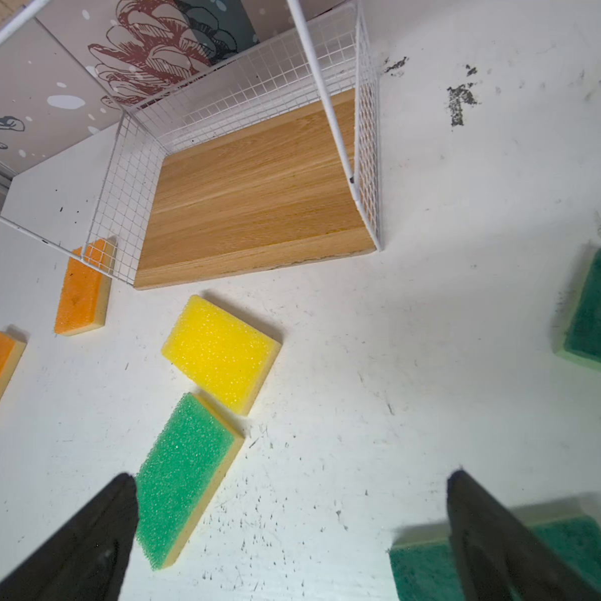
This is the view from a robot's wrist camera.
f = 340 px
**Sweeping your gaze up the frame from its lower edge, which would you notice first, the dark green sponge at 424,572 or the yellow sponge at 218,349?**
The dark green sponge

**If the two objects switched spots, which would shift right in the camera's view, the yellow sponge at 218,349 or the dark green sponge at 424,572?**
The yellow sponge

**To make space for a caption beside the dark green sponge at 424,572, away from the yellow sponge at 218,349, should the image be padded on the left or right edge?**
Right

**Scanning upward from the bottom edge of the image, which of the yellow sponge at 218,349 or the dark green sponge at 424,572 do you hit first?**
The dark green sponge

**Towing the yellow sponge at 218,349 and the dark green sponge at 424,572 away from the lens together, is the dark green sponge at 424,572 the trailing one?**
Yes

